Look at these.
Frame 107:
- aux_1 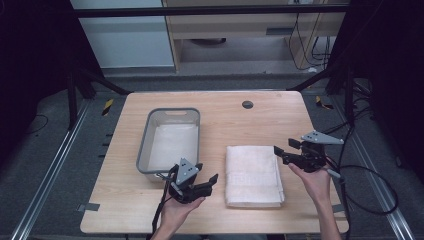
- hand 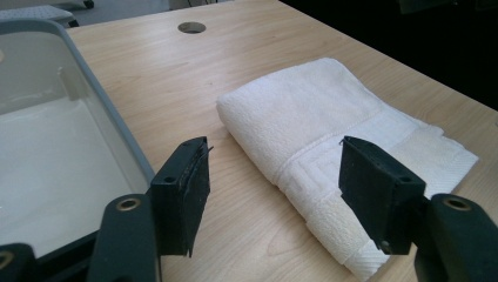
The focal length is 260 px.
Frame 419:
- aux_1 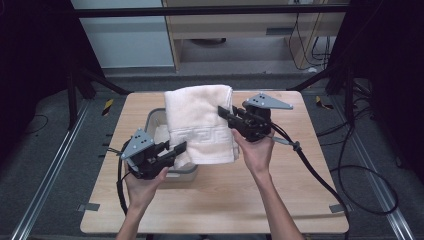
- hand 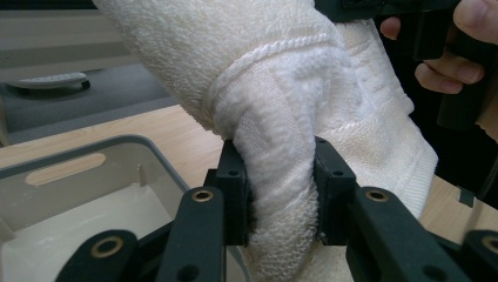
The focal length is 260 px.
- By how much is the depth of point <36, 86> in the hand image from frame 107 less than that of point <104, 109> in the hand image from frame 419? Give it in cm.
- 126.4 centimetres
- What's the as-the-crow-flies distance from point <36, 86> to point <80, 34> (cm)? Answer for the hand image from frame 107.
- around 18.1 centimetres
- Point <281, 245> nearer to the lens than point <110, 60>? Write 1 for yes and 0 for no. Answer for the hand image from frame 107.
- 1
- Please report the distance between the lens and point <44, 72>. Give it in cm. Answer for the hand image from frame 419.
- around 116.4 centimetres
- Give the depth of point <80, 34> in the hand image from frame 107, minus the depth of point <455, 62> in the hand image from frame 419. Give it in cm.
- 21.4 centimetres
